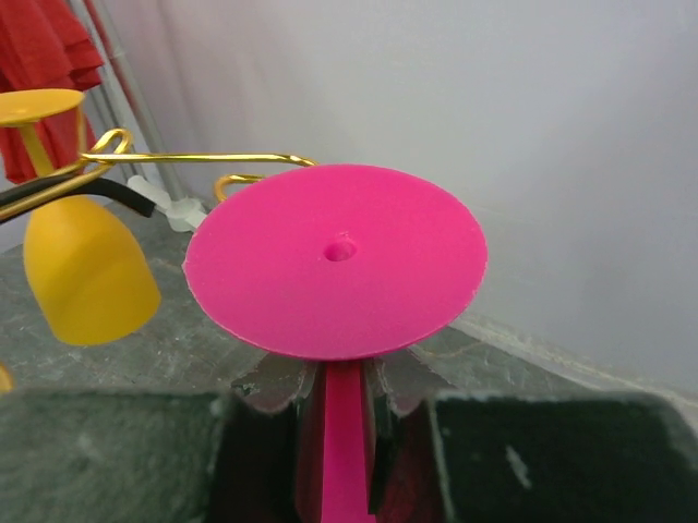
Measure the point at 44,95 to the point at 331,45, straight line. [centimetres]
23.9 cm
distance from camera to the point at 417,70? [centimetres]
35.7 cm
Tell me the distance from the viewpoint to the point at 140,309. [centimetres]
32.9 cm
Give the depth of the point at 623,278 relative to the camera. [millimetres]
346 mm
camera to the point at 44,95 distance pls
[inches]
10.7 in
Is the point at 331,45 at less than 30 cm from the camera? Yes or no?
No
